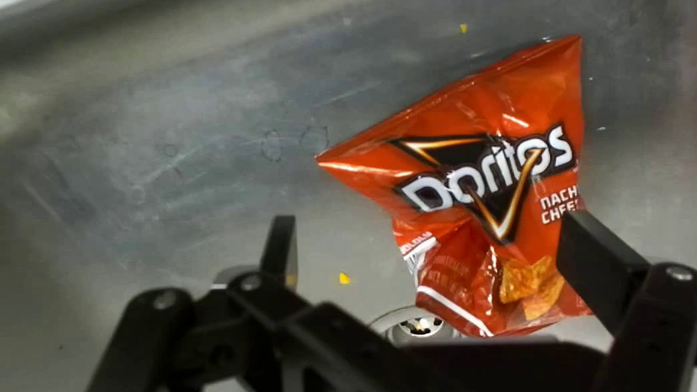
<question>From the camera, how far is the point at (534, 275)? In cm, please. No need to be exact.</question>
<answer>It's about 23 centimeters away.</answer>
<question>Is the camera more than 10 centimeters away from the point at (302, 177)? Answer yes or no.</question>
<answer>yes</answer>
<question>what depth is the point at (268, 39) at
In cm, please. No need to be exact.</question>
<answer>That's 23 centimeters.</answer>
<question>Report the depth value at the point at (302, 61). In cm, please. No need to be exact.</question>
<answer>Approximately 24 centimeters.</answer>
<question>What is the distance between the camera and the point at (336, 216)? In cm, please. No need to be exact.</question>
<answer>Close to 28 centimeters.</answer>
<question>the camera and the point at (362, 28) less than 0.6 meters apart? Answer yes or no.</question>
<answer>yes</answer>
